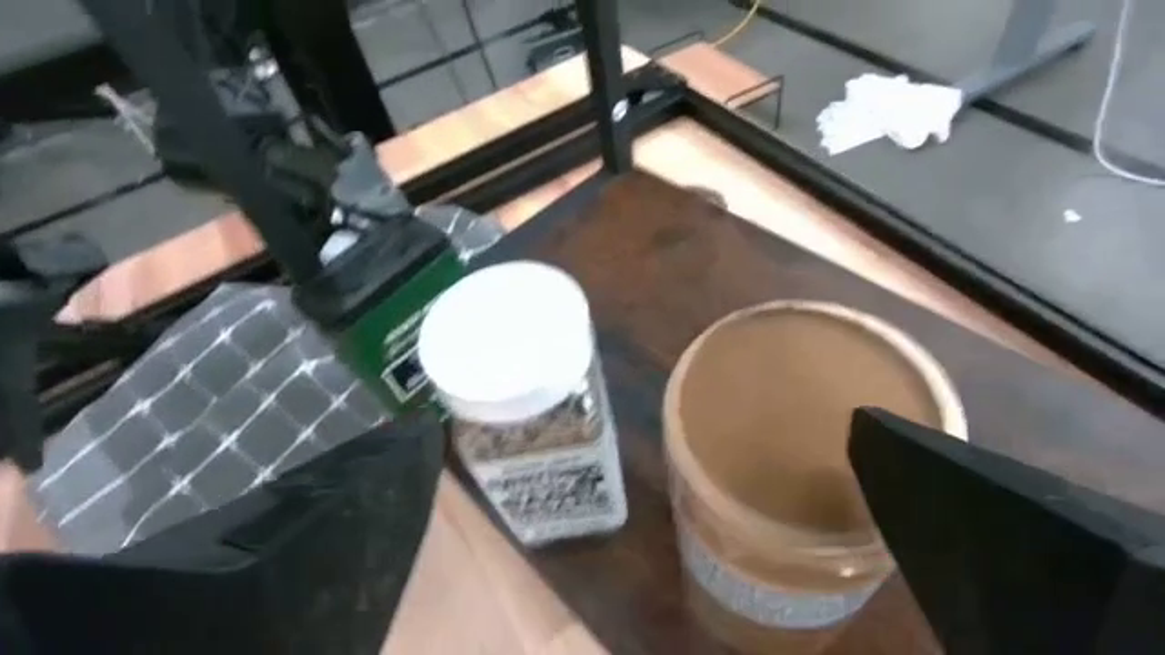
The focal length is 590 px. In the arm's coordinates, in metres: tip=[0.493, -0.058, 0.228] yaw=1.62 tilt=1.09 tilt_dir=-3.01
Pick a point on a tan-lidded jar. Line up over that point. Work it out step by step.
Tan-lidded jar: at (798, 361)
Where the gripper would land: (679, 619)
Offset right in the picture ~ 0.033 m
Offset up in the picture ~ 0.022 m
Picture right, in the arm's axes = (cos(yaw), sin(yaw)) = (cos(1.62), sin(1.62)) = (-0.049, 0.999)
Picture up, in the arm's axes = (-sin(yaw), cos(yaw)) = (-0.999, -0.049)
Move = offset right * picture right + offset up * picture up = 0.033 * (-0.049, 0.999) + 0.022 * (-0.999, -0.049) = (-0.024, 0.032) m
Target = tip + move = (0.493, -0.058) + (-0.024, 0.032) = (0.469, -0.026) m
Length of the move = sqrt((-0.024)**2 + 0.032**2) = 0.040 m
Lined up before moving (within 0.02 m)? 0.040 >= 0.02, so no
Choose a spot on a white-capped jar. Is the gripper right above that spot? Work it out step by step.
White-capped jar: at (512, 366)
Where the gripper would land: (679, 619)
Offset right in the picture ~ -0.033 m
Offset up in the picture ~ 0.032 m
Picture right, in the arm's axes = (cos(yaw), sin(yaw)) = (cos(1.62), sin(1.62)) = (-0.049, 0.999)
Picture up, in the arm's axes = (-sin(yaw), cos(yaw)) = (-0.999, -0.049)
Move = offset right * picture right + offset up * picture up = -0.033 * (-0.049, 0.999) + 0.032 * (-0.999, -0.049) = (-0.030, -0.035) m
Target = tip + move = (0.493, -0.058) + (-0.030, -0.035) = (0.463, -0.093) m
Length of the move = sqrt((-0.030)**2 + (-0.035)**2) = 0.046 m
Lined up (within 0.02 m)? 0.046 >= 0.02, so no
